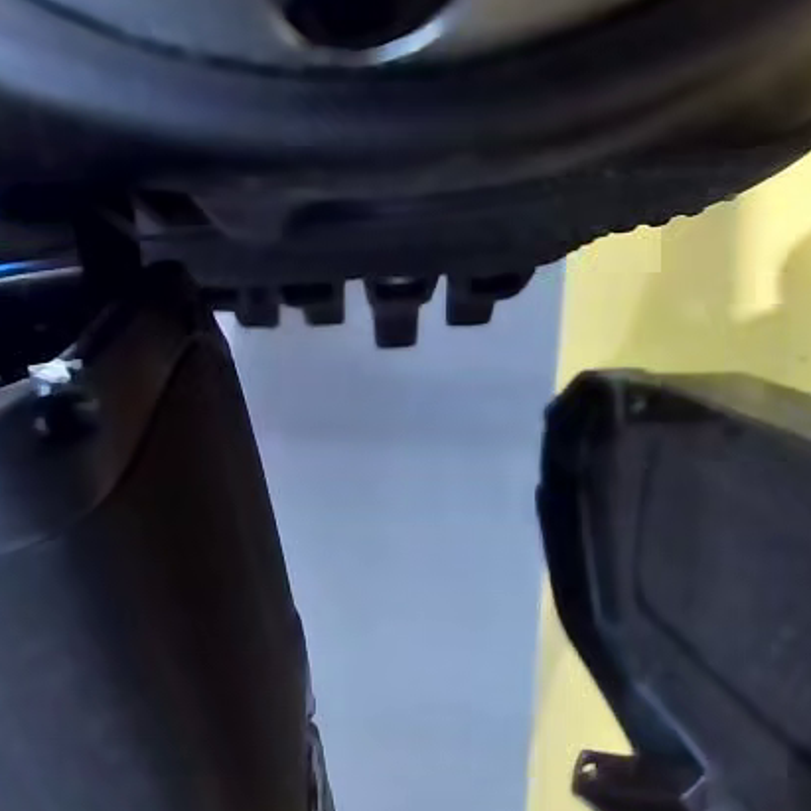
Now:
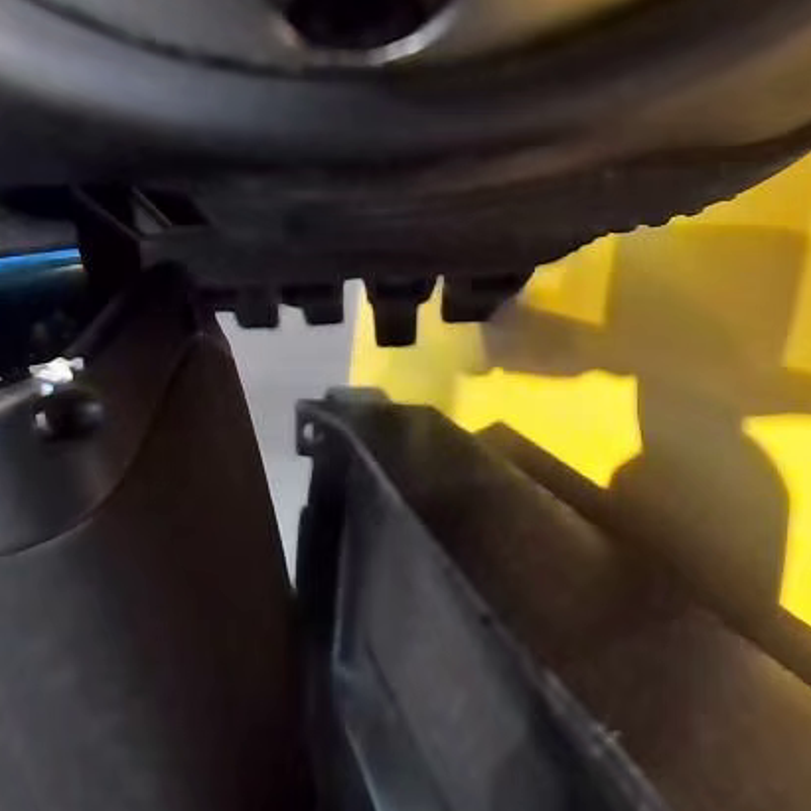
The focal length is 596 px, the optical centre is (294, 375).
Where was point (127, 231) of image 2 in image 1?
on the gripper
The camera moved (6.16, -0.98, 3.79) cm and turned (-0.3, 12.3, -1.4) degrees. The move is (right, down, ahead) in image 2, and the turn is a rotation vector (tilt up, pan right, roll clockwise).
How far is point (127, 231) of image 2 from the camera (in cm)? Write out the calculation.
In image 1: it moves with the camera, so can't triangulate
Depth by eye ≈ 6.8 cm
